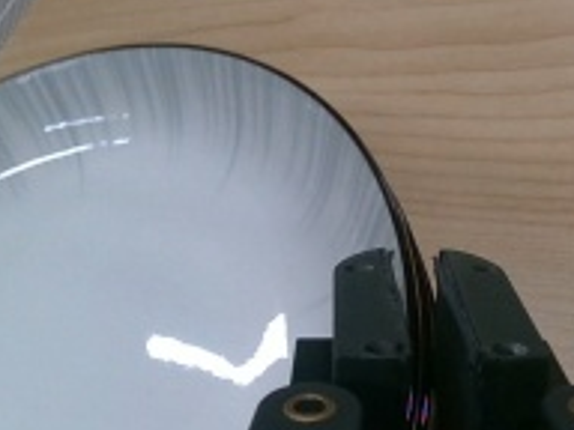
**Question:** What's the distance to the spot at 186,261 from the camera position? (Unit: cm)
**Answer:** 15.7 centimetres.

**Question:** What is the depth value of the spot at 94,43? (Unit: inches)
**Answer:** 11.0 inches.

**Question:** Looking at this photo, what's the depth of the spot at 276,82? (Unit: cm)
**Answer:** 13.7 centimetres.

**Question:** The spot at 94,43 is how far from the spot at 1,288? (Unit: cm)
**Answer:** 13.3 centimetres.

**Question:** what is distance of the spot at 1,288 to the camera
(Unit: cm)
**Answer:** 18.0 centimetres.

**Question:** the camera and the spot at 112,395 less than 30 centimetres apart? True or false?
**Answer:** True.

